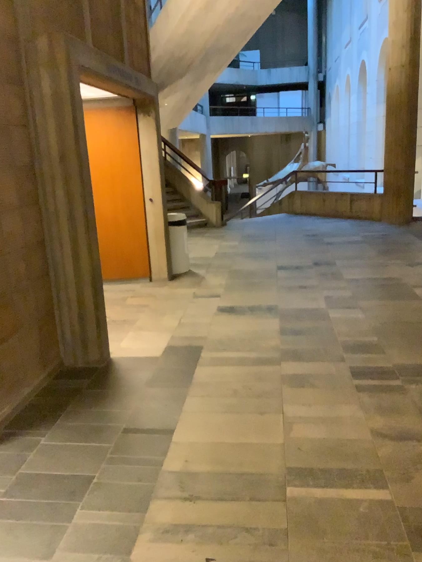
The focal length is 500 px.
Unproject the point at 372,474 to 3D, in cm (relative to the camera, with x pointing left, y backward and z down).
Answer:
(-74, -232, 89)

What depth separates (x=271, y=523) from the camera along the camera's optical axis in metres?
2.06

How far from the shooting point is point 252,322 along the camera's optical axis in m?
4.42

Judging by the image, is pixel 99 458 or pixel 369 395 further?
pixel 369 395

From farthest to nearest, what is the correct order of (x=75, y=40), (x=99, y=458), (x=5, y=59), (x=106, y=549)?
1. (x=75, y=40)
2. (x=5, y=59)
3. (x=99, y=458)
4. (x=106, y=549)

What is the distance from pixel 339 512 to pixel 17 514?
137 cm

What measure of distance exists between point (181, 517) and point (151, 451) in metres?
0.52

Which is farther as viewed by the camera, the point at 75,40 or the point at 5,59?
the point at 75,40

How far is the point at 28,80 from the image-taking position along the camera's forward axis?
3269 mm

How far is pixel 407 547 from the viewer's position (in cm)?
192

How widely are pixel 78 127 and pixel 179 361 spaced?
5.81 feet

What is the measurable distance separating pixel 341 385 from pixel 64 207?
2.17 m

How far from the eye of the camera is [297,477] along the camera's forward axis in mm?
2332

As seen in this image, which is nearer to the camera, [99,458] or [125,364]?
[99,458]

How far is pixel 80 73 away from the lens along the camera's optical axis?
144 inches

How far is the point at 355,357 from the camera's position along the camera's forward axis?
3.60 metres

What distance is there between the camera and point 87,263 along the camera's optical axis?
3550mm

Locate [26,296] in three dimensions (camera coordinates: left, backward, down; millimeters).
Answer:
(1187, -3235, 99)

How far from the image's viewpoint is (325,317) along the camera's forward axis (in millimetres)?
4454

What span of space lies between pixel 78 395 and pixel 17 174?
144 cm

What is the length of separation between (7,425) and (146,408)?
0.79m

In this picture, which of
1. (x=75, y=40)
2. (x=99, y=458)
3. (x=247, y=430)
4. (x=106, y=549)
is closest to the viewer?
(x=106, y=549)

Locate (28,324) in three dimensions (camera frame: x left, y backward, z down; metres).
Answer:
(1.18, -3.26, 0.28)
